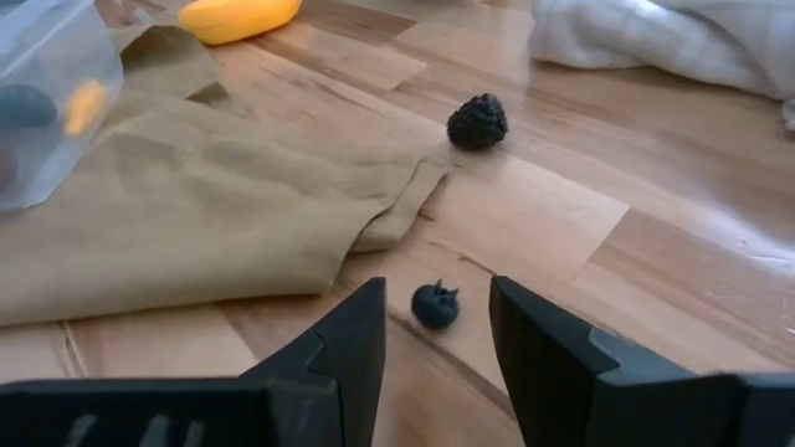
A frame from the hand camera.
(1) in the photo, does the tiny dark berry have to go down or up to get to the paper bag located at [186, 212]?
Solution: up
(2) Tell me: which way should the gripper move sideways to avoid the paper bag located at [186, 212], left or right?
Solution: right
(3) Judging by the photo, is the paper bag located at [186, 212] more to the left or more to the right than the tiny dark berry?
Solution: left
